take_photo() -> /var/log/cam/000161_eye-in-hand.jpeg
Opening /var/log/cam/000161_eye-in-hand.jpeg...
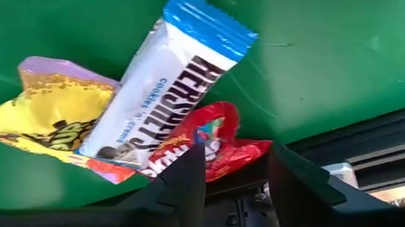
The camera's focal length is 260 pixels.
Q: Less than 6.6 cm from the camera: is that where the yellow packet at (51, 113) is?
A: nope
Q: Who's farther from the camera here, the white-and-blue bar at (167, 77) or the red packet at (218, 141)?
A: The red packet is further.
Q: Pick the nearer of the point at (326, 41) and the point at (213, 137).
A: That's the point at (326, 41).
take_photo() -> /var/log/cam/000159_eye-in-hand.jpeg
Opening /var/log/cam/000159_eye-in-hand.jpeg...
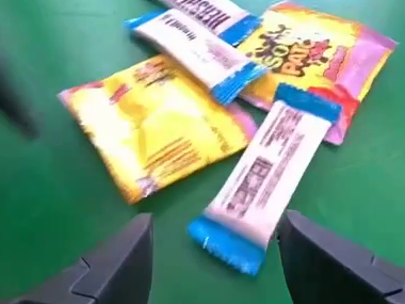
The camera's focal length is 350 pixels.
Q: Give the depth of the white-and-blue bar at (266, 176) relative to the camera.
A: 15.4 cm or so.
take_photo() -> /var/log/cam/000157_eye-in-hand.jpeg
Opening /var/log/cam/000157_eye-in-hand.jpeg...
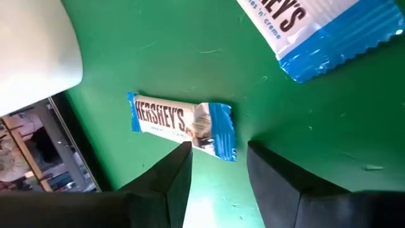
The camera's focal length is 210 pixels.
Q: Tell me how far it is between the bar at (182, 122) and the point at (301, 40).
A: They're about 7.5 cm apart.
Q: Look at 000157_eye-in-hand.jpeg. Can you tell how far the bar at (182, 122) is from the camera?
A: 11.9 cm or so.
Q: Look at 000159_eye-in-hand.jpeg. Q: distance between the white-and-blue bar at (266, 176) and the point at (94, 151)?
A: ~8.7 cm
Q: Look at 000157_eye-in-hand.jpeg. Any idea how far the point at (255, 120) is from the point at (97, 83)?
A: 15.4 cm
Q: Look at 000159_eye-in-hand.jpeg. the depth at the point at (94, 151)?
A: The point at (94, 151) sits about 17.5 cm away.
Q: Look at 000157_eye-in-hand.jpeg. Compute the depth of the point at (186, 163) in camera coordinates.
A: I'd say 8.3 cm.
